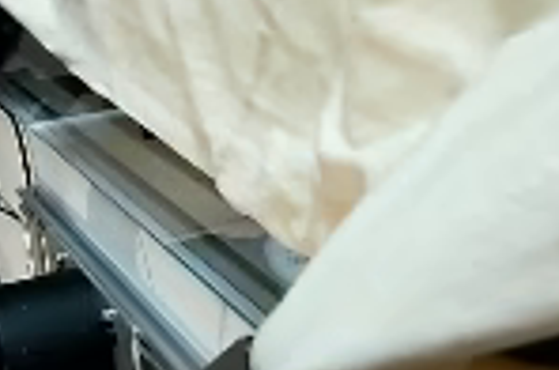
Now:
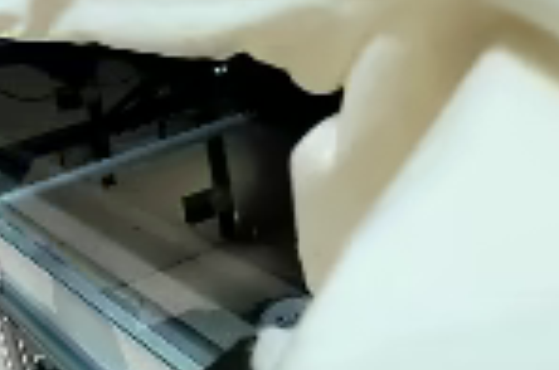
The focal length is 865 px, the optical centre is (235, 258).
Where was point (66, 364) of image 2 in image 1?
[87, 264]
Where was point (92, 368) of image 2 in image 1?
[112, 271]
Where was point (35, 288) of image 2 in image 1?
[69, 194]
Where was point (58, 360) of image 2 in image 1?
[80, 260]
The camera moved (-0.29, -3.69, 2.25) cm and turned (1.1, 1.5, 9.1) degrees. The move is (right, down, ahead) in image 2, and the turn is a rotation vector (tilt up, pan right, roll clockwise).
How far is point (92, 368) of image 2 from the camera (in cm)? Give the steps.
In image 1: (112, 271)
Lens distortion: small
Without the rotation = (112, 271) rotated by (-1.1, -1.5, -9.1) degrees = (94, 309)
Disparity in y = 309 − 368 = -59 px
Pixels from centre = 309 − 258 = 51 px
Depth = (focal length × move down − pixels from centre × move ahead) ÷ disparity = (865 × (-3.69) − 51 × 2.25) ÷ (-59) = (-3191.85 − 114.75) ÷ (-59) = -3306.6 ÷ (-59) = 56.0 cm
